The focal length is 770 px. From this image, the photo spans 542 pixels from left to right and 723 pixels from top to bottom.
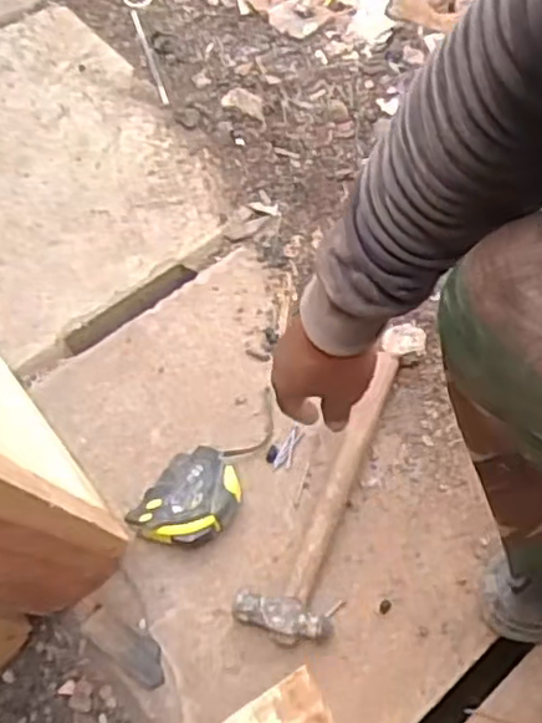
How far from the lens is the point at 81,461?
3.025ft

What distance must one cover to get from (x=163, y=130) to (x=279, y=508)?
1.976ft

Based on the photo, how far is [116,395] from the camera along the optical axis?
96.0 cm

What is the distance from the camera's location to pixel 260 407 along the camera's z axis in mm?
930

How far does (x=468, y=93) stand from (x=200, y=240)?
2.270 ft

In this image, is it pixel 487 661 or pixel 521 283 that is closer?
pixel 521 283

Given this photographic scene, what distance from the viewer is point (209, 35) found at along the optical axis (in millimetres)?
1249

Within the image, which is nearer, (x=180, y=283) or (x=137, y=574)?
(x=137, y=574)

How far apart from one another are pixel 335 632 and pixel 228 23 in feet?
3.12

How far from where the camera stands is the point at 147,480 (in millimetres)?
877

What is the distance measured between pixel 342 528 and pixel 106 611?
252 millimetres

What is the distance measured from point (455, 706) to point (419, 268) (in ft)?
1.60

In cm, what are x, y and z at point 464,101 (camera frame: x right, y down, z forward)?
(10.1, -13.5, 38.5)

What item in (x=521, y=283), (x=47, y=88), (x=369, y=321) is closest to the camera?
(x=521, y=283)

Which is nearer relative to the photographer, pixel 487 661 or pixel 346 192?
pixel 487 661

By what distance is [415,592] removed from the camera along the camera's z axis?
0.80 m

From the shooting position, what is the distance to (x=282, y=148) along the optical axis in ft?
3.62

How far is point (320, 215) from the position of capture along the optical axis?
3.452 ft

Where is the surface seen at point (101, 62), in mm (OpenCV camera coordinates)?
(-256, -464, 1233)

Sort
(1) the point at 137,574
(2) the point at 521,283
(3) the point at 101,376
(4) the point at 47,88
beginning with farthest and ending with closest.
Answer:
(4) the point at 47,88 → (3) the point at 101,376 → (1) the point at 137,574 → (2) the point at 521,283

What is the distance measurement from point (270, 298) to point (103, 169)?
0.33 metres

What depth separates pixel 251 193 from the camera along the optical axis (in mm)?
1084

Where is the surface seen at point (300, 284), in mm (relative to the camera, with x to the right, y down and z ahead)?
(41, -101, 1004)
